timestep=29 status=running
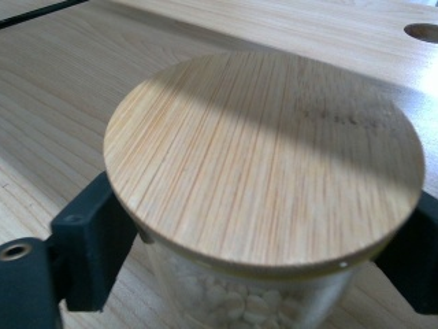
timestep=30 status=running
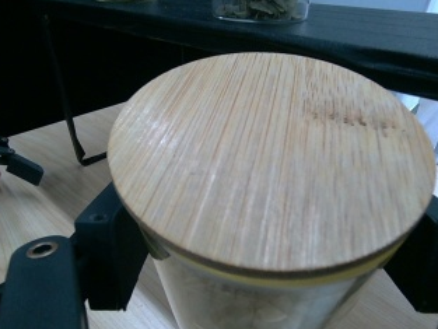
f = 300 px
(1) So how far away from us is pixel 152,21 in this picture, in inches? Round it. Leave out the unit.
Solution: 8
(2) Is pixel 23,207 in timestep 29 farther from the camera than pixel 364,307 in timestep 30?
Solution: no
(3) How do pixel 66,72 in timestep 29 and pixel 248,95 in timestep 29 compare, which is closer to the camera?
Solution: pixel 248,95 in timestep 29
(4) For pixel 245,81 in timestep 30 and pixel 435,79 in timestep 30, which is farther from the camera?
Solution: pixel 435,79 in timestep 30
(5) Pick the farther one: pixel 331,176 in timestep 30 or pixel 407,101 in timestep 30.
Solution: pixel 407,101 in timestep 30
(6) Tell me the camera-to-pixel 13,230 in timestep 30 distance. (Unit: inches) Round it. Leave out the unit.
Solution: 13
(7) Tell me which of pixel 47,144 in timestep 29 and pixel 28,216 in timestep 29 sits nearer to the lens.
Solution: pixel 28,216 in timestep 29
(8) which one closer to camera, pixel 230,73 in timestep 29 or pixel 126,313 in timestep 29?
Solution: pixel 230,73 in timestep 29
